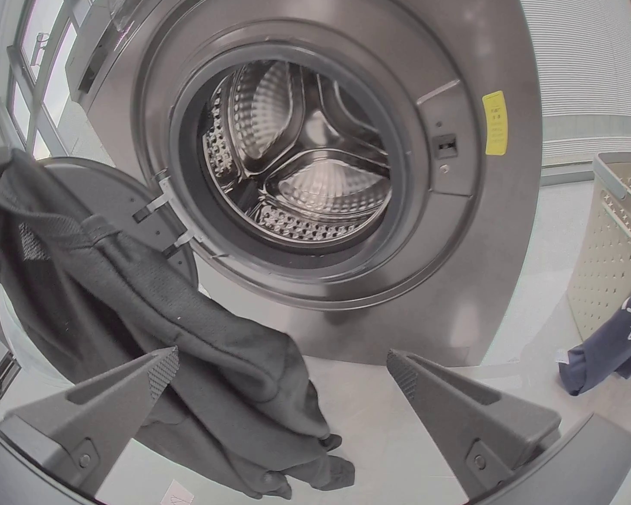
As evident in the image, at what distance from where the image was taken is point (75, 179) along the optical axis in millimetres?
199

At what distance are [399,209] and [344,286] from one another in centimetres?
15.4

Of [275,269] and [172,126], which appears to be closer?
[172,126]

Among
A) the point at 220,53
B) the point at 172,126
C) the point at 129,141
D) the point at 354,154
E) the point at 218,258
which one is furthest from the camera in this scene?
the point at 354,154

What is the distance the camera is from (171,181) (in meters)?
0.30

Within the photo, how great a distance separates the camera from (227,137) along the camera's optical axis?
1.719 ft

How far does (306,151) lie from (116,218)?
0.42m

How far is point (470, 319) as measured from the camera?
31.4 centimetres

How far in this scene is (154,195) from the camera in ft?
0.98

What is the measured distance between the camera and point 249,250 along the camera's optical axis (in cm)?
37.5

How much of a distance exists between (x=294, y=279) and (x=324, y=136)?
32.9 centimetres

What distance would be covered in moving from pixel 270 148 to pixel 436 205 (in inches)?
17.70

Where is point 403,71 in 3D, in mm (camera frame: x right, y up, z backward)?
(80, 148, -151)

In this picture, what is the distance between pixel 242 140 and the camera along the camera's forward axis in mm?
540

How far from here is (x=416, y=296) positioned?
30.9 centimetres

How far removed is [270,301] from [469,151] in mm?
388

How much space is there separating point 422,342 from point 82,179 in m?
0.62

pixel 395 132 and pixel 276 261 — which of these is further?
pixel 276 261

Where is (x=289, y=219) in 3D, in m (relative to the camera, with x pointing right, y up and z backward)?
(-0.067, 0.087, -0.577)

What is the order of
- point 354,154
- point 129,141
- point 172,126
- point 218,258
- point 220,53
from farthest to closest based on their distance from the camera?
point 354,154 > point 218,258 > point 129,141 > point 172,126 > point 220,53

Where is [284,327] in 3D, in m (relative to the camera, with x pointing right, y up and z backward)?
(-0.067, -0.169, -0.489)

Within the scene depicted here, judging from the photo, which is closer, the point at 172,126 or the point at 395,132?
the point at 395,132

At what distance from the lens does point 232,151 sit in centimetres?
55.6
